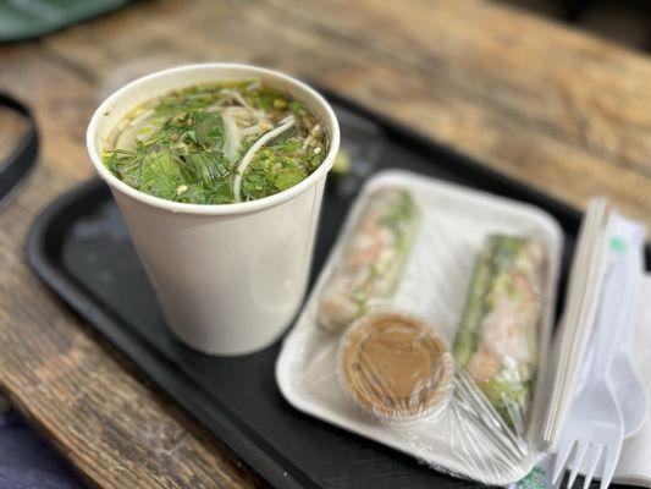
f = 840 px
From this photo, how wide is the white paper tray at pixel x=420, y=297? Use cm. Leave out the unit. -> 14.9
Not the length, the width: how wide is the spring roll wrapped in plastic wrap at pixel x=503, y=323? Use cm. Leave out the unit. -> 4.1
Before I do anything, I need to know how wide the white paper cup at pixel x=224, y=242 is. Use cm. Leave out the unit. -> 9.5
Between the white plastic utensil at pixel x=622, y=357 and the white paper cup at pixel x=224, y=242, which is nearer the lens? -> white paper cup
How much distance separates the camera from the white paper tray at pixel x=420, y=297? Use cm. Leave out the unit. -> 49.8
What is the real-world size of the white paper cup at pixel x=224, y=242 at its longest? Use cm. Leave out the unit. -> 14.5
